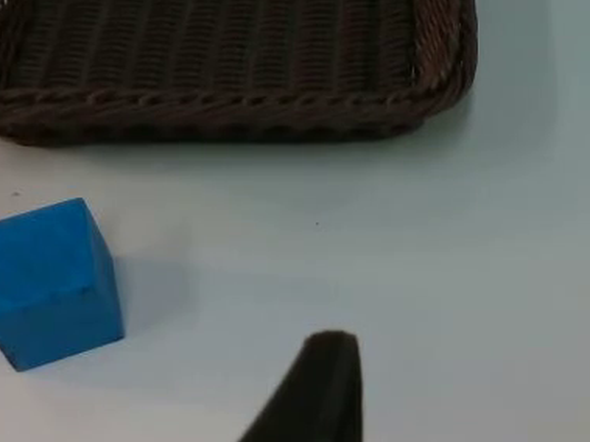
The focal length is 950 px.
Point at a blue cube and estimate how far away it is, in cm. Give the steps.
Position in the image: (45, 280)
Endpoints: (24, 213), (64, 357)
Size in pixels = sqrt((64 - 24)**2 + (357 - 213)**2) = 149 px
Physical size ~ 6.8 cm
Distance from the camera = focal length * physical size / size in pixels = 950 * 6.8 / 149 = 43.4 cm
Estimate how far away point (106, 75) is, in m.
0.54
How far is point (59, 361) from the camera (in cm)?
43.5
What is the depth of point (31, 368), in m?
0.43
